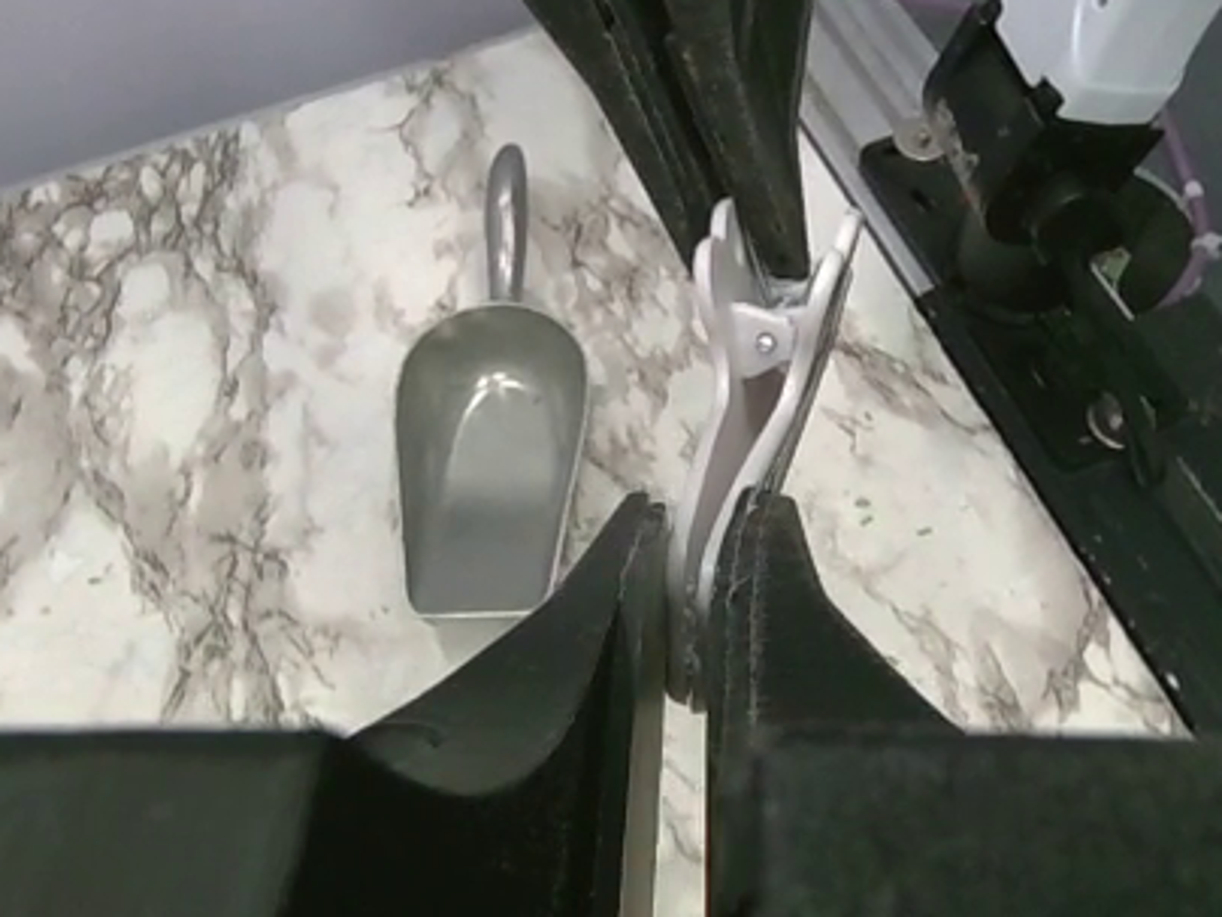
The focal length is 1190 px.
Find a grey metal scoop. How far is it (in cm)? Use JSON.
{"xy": [494, 376], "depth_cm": 53.6}
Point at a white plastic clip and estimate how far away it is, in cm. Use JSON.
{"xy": [769, 331], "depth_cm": 18.5}
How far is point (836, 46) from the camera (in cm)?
65.5
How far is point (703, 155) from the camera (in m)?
0.194
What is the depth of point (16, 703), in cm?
46.0
